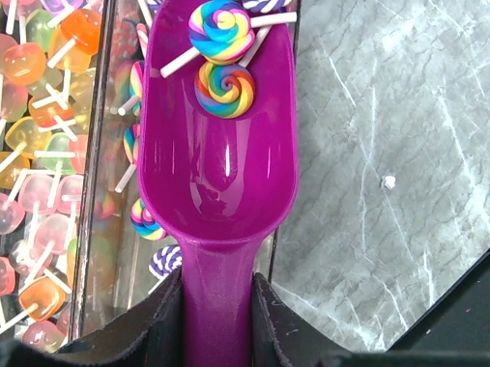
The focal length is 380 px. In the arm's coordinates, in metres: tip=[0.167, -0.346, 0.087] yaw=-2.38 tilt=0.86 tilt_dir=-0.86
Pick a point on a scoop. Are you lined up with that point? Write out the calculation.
Scoop: pixel (219, 178)
Going straight down, the gripper lands at: (221, 279)
Error right in the picture ≈ -0.001 m
Error up in the picture ≈ 0.040 m
Picture right, in the arm's axes = (cos(yaw), sin(yaw)) = (cos(-2.38), sin(-2.38)) = (-0.724, -0.690)
Picture up, in the arm's axes = (-sin(yaw), cos(yaw)) = (0.690, -0.724)
Move = error right · picture right + error up · picture up = -0.001 · (-0.724, -0.690) + 0.040 · (0.690, -0.724) = (0.028, -0.028) m
New position = tip + move = (0.167, -0.346) + (0.028, -0.028) = (0.195, -0.374) m
Length of the move = √(0.028² + (-0.028)²) = 0.040 m
Lined up (within 0.02 m)? 0.040 ≥ 0.02, so no
